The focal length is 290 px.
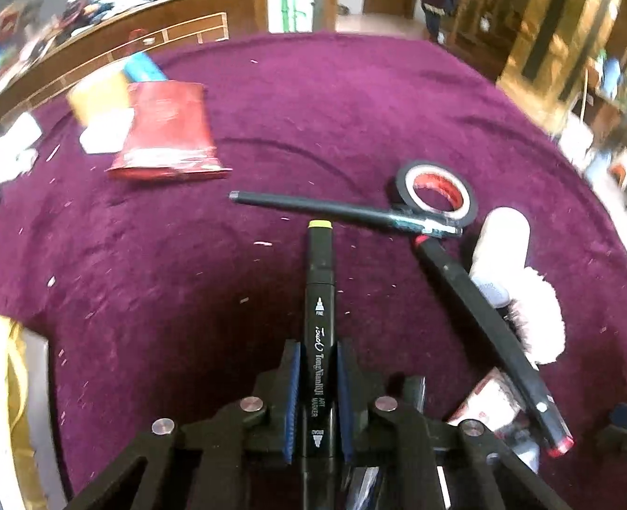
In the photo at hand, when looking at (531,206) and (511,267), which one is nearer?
(511,267)

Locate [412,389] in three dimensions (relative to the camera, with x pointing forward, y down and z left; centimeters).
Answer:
(11.6, 6.1, -4.5)

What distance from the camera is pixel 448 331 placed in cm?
14.0

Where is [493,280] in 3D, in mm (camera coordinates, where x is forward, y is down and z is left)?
(131, 12, -95)

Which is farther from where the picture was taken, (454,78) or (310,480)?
(454,78)

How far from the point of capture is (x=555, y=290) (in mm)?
155

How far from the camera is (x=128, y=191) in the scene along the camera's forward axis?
0.185m

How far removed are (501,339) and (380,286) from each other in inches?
2.80

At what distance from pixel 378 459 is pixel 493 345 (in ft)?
0.288

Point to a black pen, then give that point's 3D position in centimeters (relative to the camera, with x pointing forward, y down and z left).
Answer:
(342,212), at (17.0, -2.5, -1.7)

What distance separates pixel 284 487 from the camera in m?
0.098

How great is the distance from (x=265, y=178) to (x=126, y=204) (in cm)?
10.6

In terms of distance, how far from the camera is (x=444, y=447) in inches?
2.28

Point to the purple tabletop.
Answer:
(150, 296)

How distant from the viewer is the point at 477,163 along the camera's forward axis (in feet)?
0.716

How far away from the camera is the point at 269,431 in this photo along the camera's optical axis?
6.8 centimetres

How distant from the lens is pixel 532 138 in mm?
254

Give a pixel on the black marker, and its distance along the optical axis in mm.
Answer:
[320,315], 118 mm

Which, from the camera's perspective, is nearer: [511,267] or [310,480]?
[310,480]

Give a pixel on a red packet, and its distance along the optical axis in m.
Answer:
[169,137], 0.179 m

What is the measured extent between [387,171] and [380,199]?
0.031 m

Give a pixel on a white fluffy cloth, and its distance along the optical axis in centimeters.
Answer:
(521, 296), 12.4 centimeters
